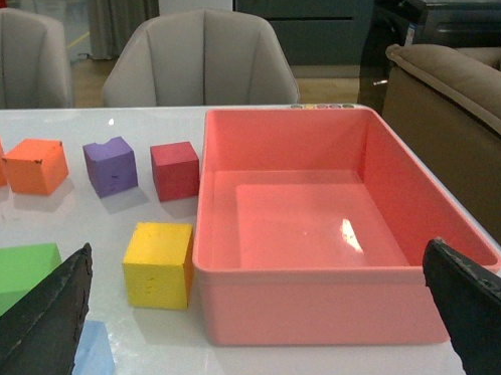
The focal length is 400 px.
What lateral offset do the fingertips have to make up to be aligned with the blue block located at (93, 370)? Give it in cm.

Left 9.8 centimetres

How deep is the blue block located at (93, 370) relative to the fingertips, in the gripper's pointing direction? Give it in cm.

10.9 centimetres

